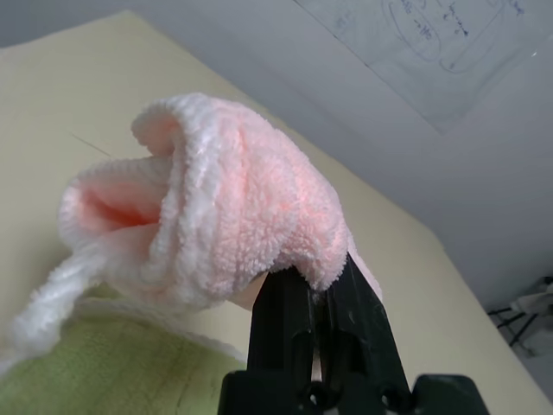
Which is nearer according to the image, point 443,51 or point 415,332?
point 415,332

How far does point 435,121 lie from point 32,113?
4.395ft

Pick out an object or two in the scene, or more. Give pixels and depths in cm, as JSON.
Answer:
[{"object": "towel", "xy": [215, 225], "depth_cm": 8.0}]

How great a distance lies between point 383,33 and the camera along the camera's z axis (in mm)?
1121

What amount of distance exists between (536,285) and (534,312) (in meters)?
0.164

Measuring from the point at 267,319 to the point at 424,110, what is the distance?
4.608 feet

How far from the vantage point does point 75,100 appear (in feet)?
1.356

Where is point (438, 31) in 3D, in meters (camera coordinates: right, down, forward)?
(0.540, -0.596, 1.127)

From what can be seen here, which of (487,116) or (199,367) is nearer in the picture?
(199,367)

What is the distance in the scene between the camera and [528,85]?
1.261 metres

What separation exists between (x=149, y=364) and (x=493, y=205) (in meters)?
1.842

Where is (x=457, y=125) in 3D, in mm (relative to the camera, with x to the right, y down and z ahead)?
(722, -337, 1352)

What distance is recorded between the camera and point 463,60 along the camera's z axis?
1190 millimetres

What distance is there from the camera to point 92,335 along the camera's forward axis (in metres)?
0.186

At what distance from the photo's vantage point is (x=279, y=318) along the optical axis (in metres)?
0.080

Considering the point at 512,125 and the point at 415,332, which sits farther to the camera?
the point at 512,125

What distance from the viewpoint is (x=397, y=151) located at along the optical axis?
1.407m

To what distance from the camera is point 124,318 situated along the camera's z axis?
0.677ft
